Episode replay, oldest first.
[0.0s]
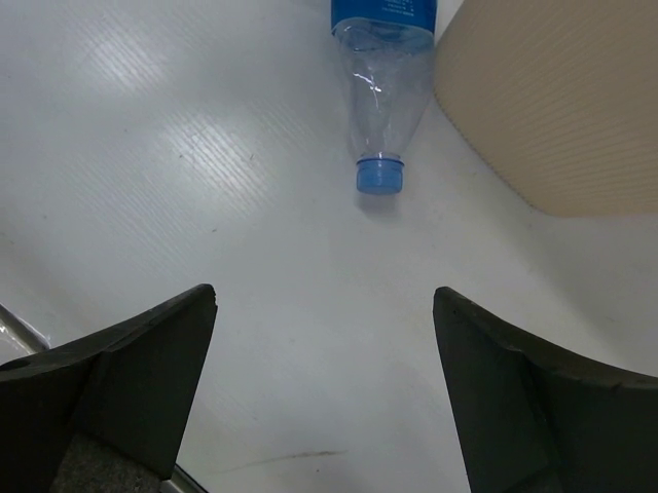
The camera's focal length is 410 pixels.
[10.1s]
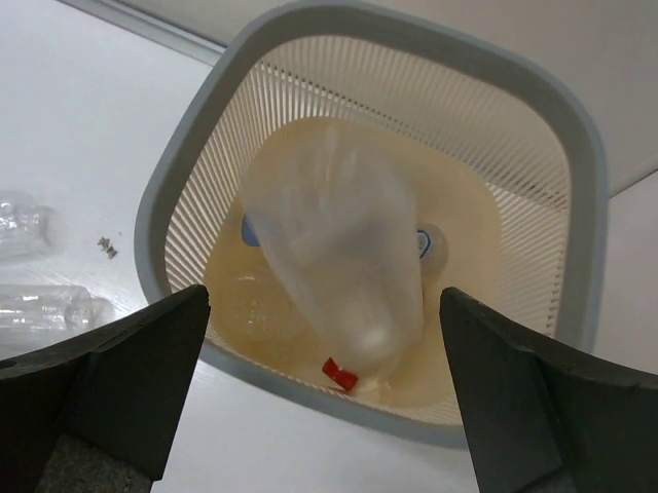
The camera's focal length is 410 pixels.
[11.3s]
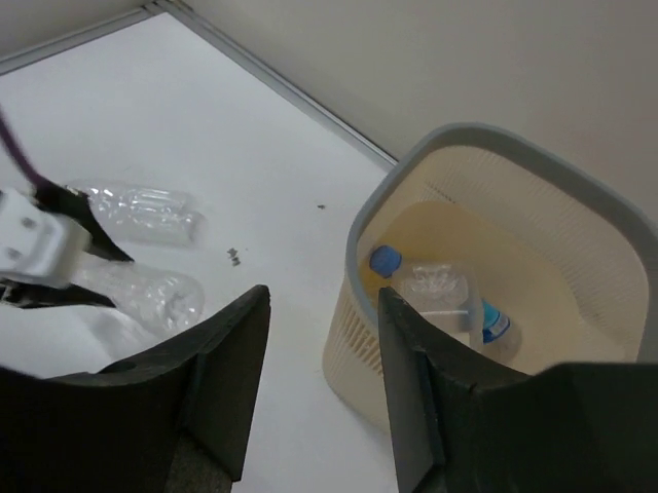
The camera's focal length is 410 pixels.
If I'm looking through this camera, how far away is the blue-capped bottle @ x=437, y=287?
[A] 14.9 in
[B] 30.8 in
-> A
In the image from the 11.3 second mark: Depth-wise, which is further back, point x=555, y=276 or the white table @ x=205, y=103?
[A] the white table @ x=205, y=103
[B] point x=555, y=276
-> A
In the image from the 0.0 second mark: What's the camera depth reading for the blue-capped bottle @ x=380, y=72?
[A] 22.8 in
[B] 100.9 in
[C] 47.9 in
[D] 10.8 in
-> D
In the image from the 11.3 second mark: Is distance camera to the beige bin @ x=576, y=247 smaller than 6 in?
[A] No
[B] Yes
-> A
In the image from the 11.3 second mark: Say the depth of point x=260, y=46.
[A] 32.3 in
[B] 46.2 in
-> A
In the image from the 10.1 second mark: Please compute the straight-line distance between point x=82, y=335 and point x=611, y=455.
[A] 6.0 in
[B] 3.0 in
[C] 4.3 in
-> C
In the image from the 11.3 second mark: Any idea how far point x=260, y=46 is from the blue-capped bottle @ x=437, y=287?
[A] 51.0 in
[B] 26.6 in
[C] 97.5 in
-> B
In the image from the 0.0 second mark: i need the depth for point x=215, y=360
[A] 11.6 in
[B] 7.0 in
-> A
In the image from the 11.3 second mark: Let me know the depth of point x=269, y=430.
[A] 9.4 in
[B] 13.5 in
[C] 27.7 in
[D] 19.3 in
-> D
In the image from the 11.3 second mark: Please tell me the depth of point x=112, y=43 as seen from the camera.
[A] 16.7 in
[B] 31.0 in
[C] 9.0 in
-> B
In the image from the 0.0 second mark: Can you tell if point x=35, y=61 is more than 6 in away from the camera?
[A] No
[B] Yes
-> B
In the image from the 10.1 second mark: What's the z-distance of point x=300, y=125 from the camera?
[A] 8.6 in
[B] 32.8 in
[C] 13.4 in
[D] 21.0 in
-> C
